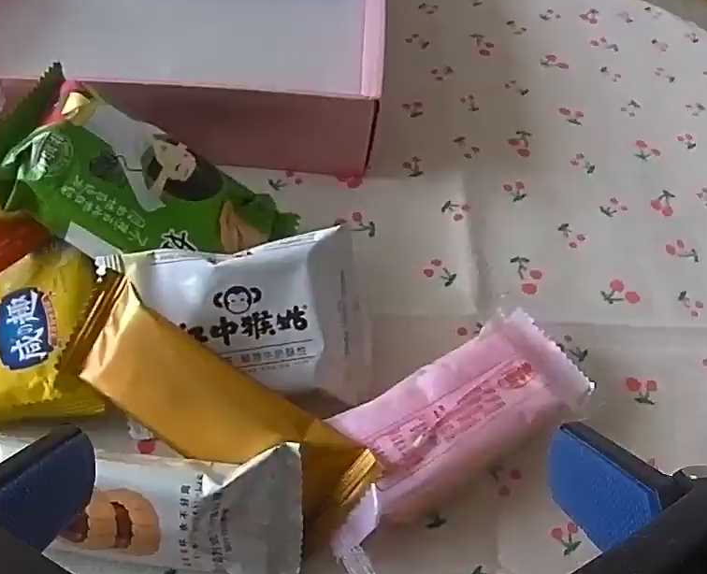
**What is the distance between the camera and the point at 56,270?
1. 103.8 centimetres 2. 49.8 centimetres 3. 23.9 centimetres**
3. 23.9 centimetres

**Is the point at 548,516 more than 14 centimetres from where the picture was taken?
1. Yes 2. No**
1. Yes

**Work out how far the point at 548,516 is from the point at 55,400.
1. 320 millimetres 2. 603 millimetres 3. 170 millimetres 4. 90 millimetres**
3. 170 millimetres

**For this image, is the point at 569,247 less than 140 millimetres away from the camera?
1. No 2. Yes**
1. No

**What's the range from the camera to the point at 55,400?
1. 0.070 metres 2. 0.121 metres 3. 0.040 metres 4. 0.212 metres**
4. 0.212 metres

